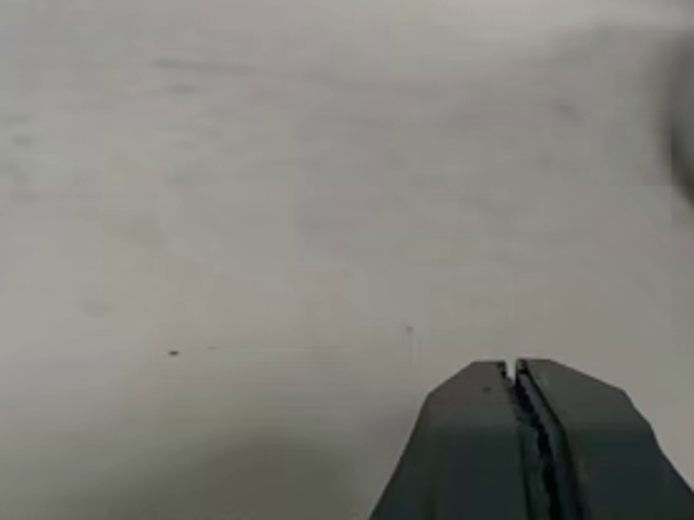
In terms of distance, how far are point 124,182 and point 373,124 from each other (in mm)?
43

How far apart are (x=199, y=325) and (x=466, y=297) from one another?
0.038 m

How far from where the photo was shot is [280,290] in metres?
0.140

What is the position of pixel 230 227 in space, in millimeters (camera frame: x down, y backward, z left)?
(-5, -149, 17)

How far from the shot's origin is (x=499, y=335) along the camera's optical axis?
13.7cm

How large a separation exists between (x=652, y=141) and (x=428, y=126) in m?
0.040

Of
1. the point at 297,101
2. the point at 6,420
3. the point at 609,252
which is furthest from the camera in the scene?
the point at 297,101

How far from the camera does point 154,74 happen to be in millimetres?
175

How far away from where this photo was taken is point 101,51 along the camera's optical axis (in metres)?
0.178

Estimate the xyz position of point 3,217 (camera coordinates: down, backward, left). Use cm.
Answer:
(-0.6, -14.7, 4.9)

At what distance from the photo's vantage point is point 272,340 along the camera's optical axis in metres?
0.133

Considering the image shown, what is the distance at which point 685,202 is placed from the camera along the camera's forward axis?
0.533 feet

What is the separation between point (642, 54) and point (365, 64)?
56mm

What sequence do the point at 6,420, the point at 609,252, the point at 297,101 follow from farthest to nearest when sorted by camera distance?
1. the point at 297,101
2. the point at 609,252
3. the point at 6,420

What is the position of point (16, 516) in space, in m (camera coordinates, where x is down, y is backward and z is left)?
(0.029, -0.111, 0.037)

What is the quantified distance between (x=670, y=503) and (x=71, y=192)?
4.28 inches

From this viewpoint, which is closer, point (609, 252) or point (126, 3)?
point (609, 252)

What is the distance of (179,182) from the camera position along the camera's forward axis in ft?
0.509

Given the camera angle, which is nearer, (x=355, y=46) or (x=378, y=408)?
(x=378, y=408)

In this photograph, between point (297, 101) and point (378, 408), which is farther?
point (297, 101)

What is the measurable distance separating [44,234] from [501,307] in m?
0.066

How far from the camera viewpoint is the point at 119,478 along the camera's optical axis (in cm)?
11.6

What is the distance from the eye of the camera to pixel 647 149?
0.172 metres
